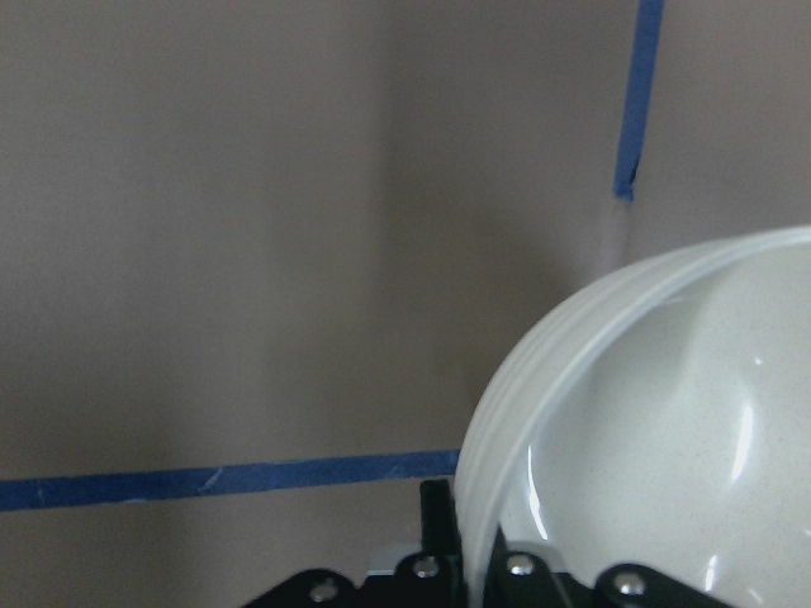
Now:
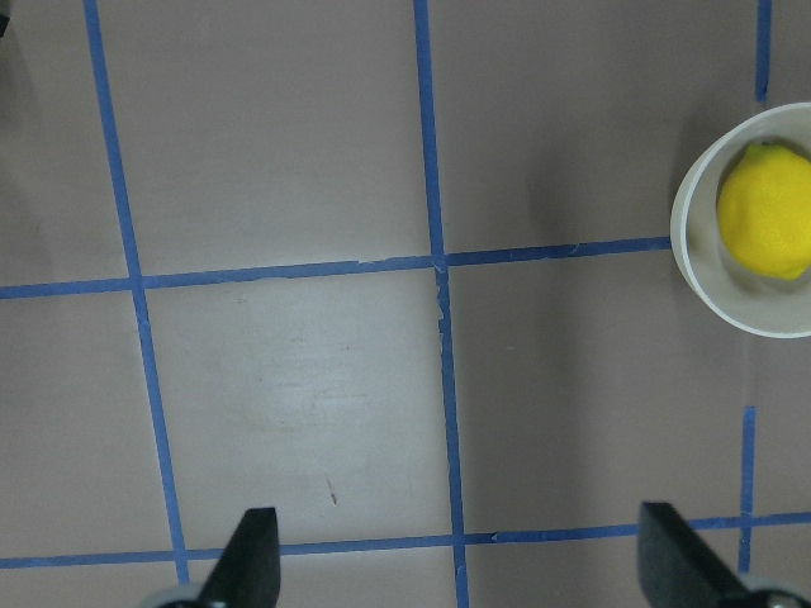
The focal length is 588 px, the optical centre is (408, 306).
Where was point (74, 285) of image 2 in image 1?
out of view
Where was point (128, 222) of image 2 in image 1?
out of view
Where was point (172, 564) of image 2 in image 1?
out of view
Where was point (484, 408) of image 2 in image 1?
out of view
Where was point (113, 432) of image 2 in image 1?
out of view
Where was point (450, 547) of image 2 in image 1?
out of view
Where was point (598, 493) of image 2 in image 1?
out of view
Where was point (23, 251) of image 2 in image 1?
out of view
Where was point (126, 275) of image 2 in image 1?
out of view
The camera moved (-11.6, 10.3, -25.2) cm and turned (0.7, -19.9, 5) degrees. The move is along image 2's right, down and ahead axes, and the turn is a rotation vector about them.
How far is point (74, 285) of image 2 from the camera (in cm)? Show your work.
Same point in image 1: out of view, so can't triangulate
Depth ~ 46.7 cm
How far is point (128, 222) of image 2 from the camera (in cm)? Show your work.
Same point in image 1: out of view, so can't triangulate
Depth ~ 45.6 cm
